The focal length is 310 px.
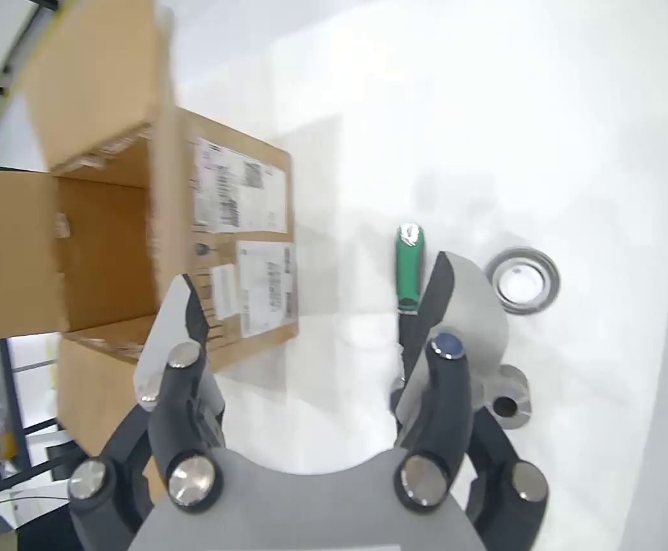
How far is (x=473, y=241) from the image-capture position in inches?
11.63

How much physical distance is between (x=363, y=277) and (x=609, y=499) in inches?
11.52

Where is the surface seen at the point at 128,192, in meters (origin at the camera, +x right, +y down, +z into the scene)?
(-0.361, -0.140, 0.514)

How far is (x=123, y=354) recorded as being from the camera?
340 mm

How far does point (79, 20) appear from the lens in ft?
0.89

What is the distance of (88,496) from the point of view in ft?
0.22

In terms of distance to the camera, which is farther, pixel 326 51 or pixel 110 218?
pixel 110 218

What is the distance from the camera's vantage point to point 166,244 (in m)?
0.24

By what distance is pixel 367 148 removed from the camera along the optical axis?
0.33 metres

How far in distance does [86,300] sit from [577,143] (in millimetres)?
631

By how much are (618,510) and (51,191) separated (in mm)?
749

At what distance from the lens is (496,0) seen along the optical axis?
259 millimetres

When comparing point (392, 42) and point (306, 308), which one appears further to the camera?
point (306, 308)

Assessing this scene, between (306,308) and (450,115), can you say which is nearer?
(450,115)

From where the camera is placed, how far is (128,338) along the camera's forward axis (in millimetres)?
407

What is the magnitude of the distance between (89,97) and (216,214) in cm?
20.3

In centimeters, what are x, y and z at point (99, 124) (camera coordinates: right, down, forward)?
(-25.1, -15.8, 30.3)

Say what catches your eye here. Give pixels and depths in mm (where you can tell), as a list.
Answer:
- flat metal ring (521,284)
- ratchet wrench (408,262): 301 mm
